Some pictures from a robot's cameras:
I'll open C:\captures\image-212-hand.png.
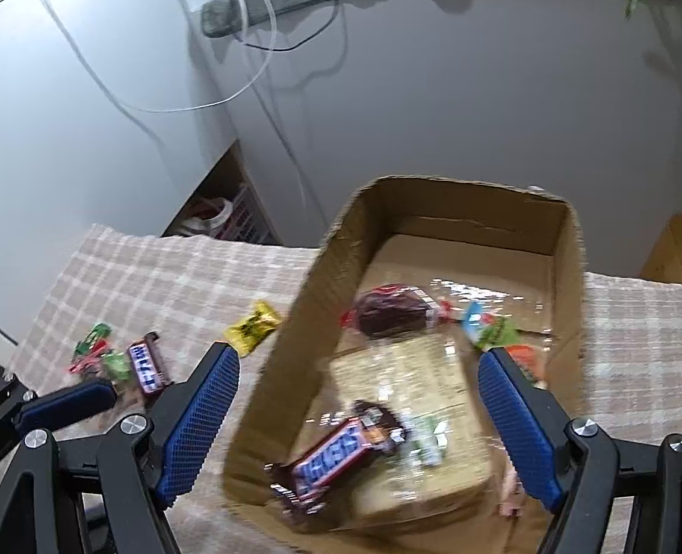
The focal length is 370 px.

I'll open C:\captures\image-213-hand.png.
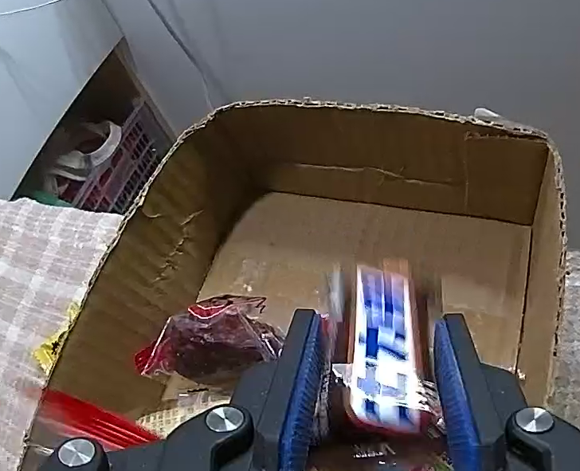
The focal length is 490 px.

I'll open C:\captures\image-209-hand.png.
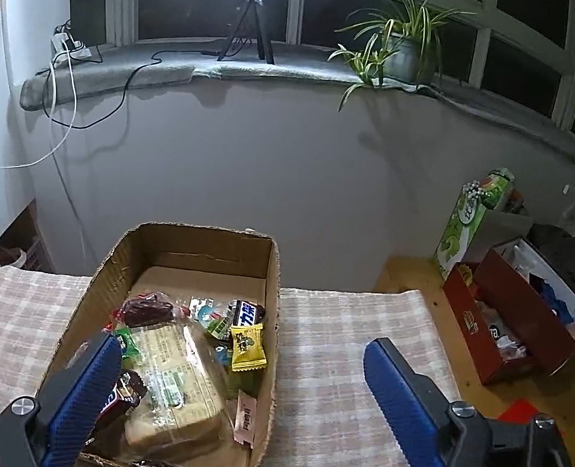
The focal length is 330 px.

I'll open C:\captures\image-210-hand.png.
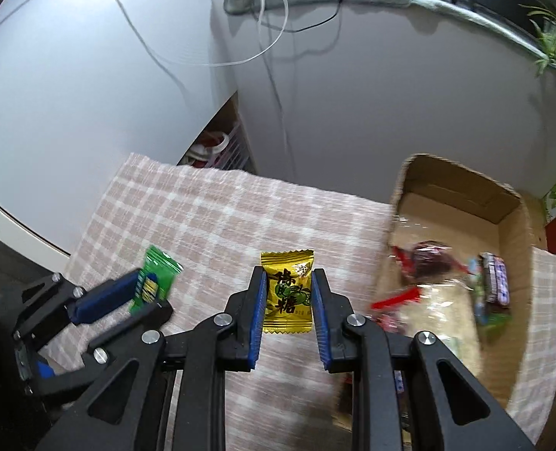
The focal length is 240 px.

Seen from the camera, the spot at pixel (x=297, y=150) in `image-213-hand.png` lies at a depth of 23.3 cm.
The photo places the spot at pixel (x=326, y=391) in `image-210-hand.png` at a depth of 17.4 cm.
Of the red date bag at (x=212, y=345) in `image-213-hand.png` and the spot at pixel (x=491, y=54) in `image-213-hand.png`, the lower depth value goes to the red date bag at (x=212, y=345) in `image-213-hand.png`.
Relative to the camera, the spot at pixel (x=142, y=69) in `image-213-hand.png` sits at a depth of 77.3 cm.
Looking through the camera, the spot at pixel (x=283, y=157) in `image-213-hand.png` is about 24.3 cm away.
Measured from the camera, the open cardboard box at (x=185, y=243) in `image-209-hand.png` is 36.2 cm away.
